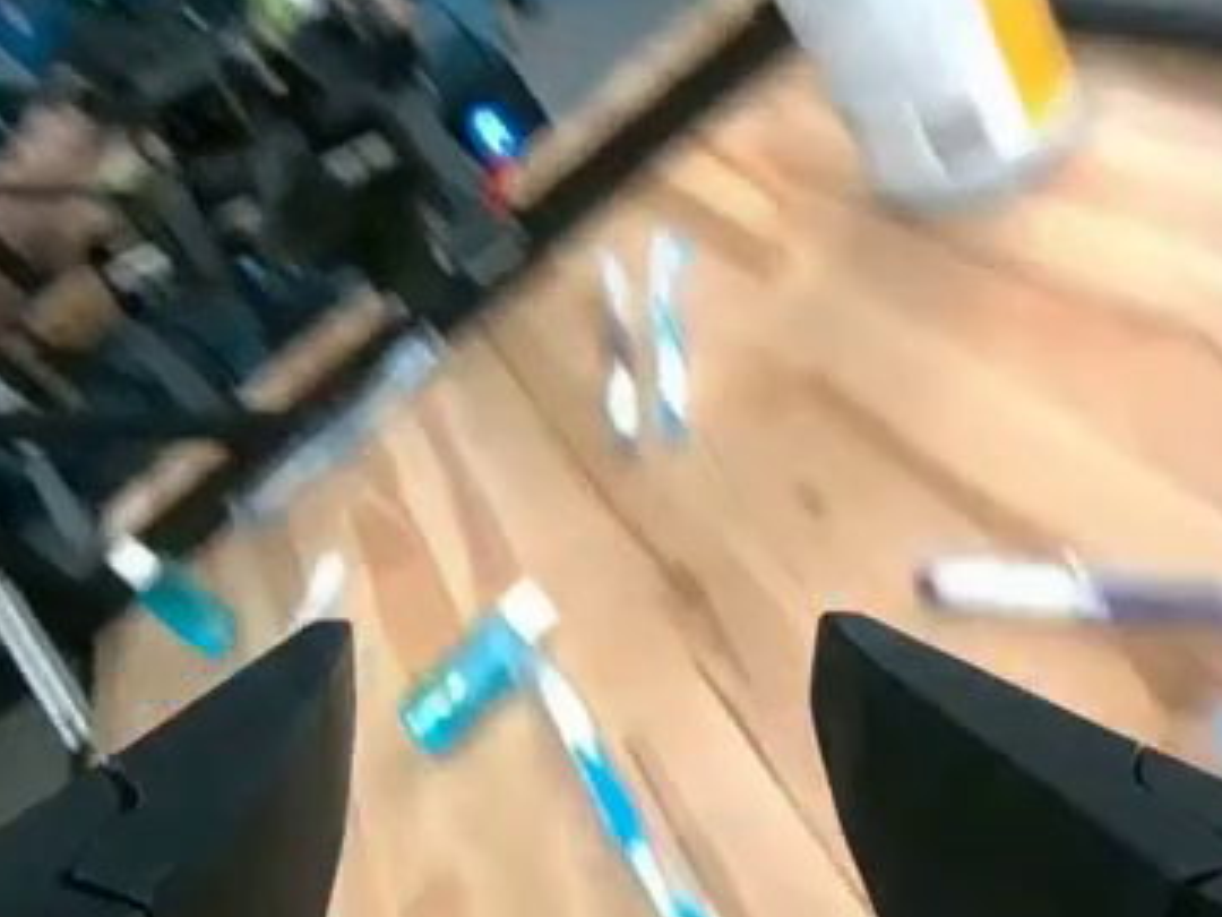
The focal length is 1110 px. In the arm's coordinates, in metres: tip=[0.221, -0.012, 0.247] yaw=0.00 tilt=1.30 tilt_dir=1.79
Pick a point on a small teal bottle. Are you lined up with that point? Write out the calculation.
Small teal bottle: pixel (487, 667)
Going straight down, the gripper lands: below the image
Offset right in the image ≈ -0.216 m
Offset up in the image ≈ 0.280 m
Image right, in the arm's axes = (cos(yaw), sin(yaw)) = (cos(0.00), sin(0.00)) = (1.000, 0.000)
Image up, in the arm's axes = (-sin(yaw), cos(yaw)) = (0.000, 1.000)
Move = offset right * image right + offset up * image up = -0.216 * (1.000, 0.000) + 0.280 * (0.000, 1.000) = (-0.216, 0.280) m
Goal = tip + move = (0.221, -0.012) + (-0.216, 0.280) = (0.005, 0.268) m
Distance to move = sqrt((-0.216)^2 + 0.280^2) = 0.354 m
Lined up (within 0.02 m)? 0.354 >= 0.02, so no
